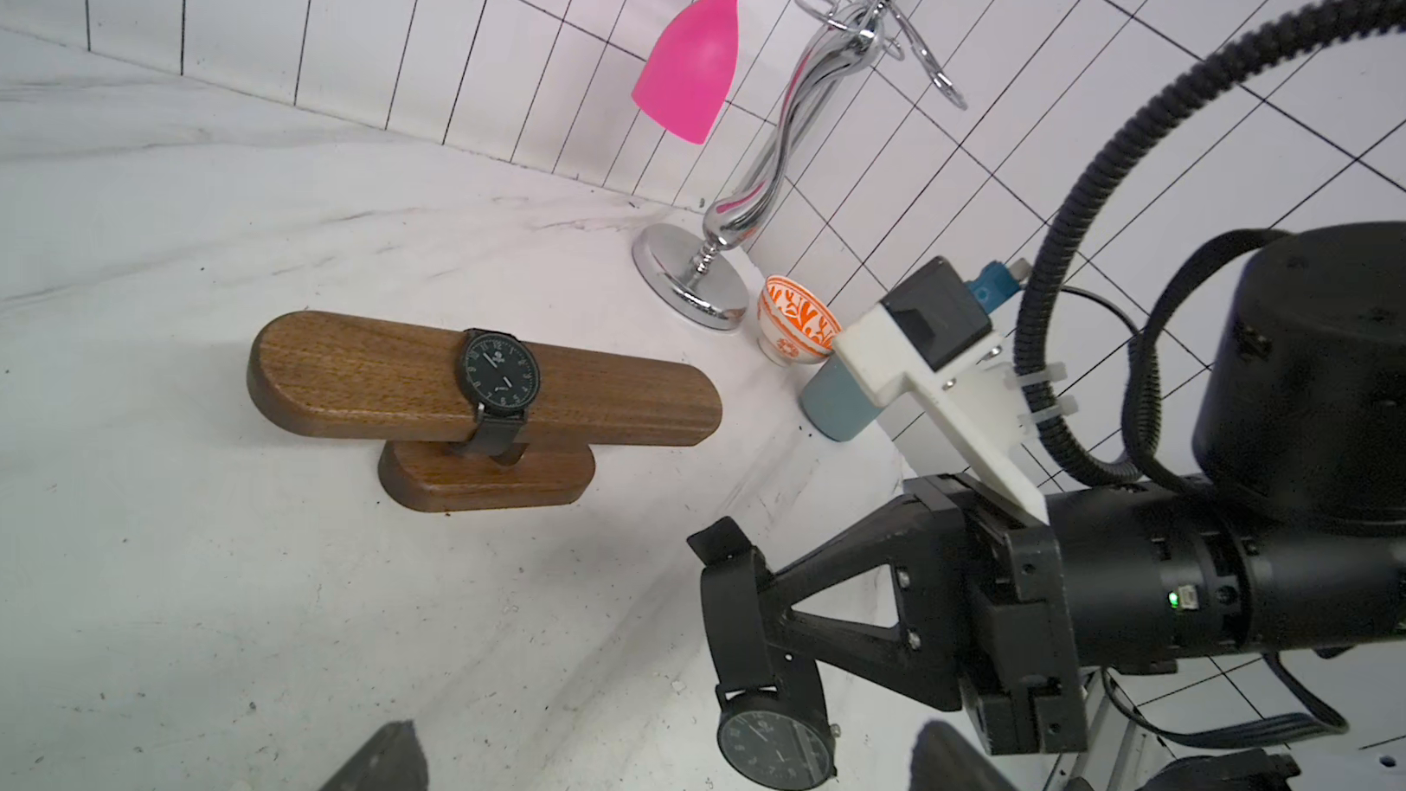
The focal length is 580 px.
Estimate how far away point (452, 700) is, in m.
0.262
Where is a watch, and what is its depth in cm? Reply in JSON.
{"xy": [495, 363], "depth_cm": 27.7}
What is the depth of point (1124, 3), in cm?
58.6
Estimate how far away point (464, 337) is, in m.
0.281
